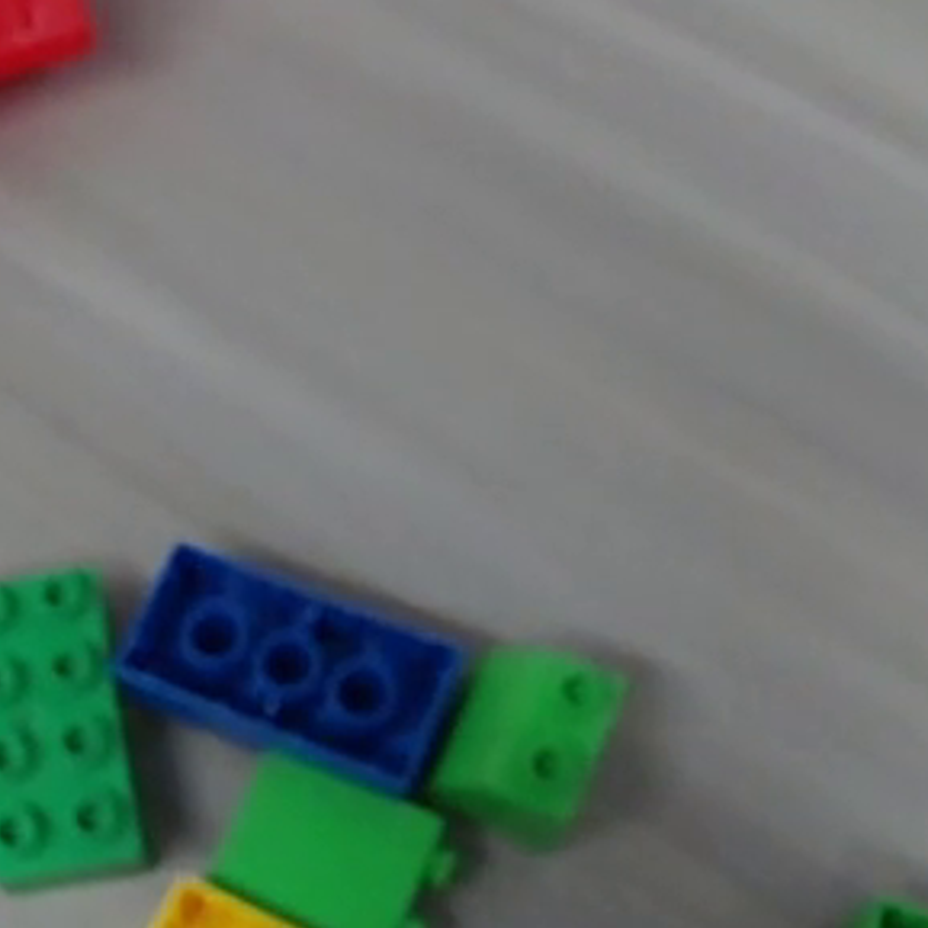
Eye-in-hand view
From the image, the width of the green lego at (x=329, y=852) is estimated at 1.6 inches.
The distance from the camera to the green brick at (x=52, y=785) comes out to 10.1 inches.
